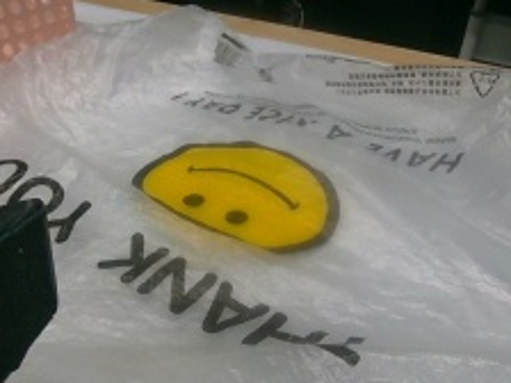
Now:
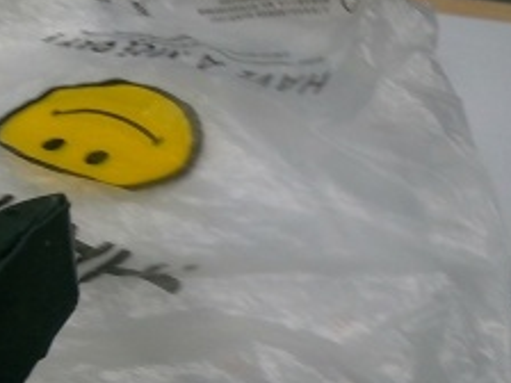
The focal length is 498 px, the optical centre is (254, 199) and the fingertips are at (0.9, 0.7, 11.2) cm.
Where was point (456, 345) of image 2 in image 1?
out of view
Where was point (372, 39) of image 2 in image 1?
out of view
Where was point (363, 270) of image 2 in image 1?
out of view
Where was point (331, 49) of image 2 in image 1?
[464, 130]
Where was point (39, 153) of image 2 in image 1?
[184, 208]
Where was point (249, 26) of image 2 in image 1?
[376, 101]
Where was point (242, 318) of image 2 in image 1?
out of view
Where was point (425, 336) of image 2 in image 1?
out of view
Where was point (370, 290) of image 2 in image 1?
out of view
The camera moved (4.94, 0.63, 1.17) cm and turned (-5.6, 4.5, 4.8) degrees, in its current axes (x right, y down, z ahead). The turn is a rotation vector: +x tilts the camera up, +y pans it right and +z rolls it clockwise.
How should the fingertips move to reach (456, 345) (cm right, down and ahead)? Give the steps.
Same point in image 1: out of view, so can't triangulate
Depth by eye ≈ 16.6 cm
Right of the camera = (x - centre x) · depth / focal length = (456 - 254) · 16.6 / 498 = 6.7 cm
Down from the camera = (y - centre y) · depth / focal length = (345 - 199) · 16.6 / 498 = 4.9 cm
Offset = (right, down, depth) - fingertips = (6.7, 4.9, 16.6) - (0.9, 0.7, 11.2) = (5.8, 4.2, 5.4) cm
Between the fingers? no
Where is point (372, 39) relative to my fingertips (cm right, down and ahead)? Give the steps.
Same point in image 1: out of view, so can't triangulate
Depth by eye ≈ 25.0 cm
Right of the camera = (x - centre x) · depth / focal length = (372 - 254) · 25.0 / 498 = 5.9 cm
Down from the camera = (y - centre y) · depth / focal length = (39 - 199) · 25.0 / 498 = -8.0 cm
Offset = (right, down, depth) - fingertips = (5.9, -8.0, 25.0) - (0.9, 0.7, 11.2) = (5.0, -8.7, 13.8) cm
Between the fingers? no
